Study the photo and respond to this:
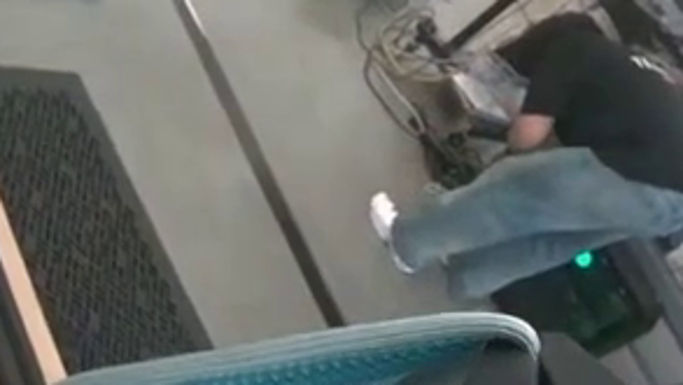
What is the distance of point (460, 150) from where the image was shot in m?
3.255

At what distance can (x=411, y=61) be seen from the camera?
3439 millimetres

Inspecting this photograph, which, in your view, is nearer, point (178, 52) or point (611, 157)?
point (611, 157)

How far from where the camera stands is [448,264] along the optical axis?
2.586 m

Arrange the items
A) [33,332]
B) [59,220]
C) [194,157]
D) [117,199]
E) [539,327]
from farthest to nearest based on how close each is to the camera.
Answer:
[539,327], [194,157], [117,199], [59,220], [33,332]

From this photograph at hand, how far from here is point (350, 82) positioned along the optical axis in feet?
9.902

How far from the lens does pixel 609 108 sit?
78.82 inches

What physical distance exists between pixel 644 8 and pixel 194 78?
5.722ft

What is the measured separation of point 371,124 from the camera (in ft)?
9.679

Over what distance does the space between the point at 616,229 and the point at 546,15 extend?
171.2cm

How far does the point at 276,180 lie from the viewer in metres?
2.308

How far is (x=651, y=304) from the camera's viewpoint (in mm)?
2536

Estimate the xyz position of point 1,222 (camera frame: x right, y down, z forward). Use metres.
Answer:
(-0.216, 0.021, 0.518)

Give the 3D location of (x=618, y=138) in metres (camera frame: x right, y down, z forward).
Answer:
(0.752, -0.146, 1.977)

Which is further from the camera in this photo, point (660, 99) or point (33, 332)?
point (660, 99)

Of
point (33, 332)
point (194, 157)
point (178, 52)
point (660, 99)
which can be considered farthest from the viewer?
point (178, 52)

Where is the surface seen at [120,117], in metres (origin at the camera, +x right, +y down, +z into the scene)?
(-0.553, -0.186, 2.033)

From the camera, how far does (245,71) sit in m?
2.550

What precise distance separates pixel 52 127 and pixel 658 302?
2.204 metres

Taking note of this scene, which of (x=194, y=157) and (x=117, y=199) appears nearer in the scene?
(x=117, y=199)

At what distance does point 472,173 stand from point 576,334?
34.70 inches

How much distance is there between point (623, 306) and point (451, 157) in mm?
985

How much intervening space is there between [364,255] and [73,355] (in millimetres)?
1610
